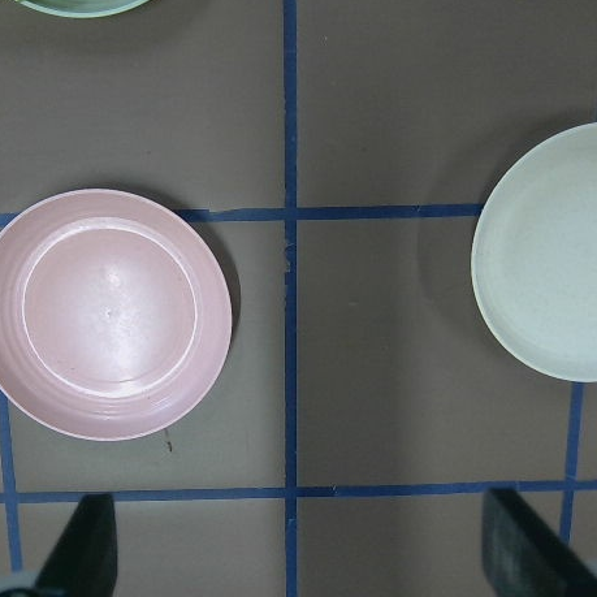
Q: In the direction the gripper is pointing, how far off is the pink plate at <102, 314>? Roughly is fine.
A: 34 cm.
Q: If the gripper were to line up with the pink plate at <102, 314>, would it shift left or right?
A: Left.
